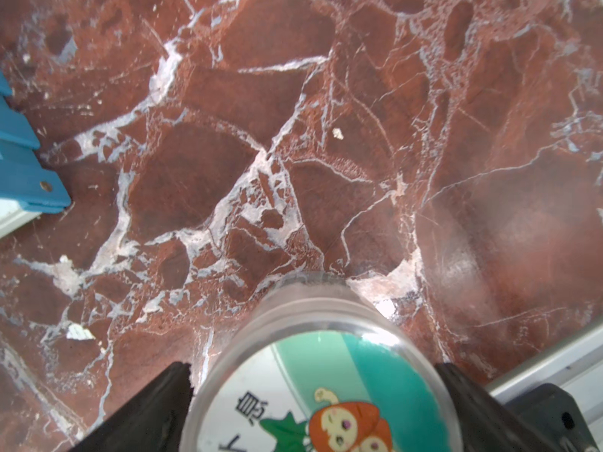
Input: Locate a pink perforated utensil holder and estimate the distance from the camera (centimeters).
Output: not visible
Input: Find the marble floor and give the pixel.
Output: x=348, y=156
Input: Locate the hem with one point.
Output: no hem in view
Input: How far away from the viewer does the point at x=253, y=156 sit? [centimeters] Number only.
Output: 16.3
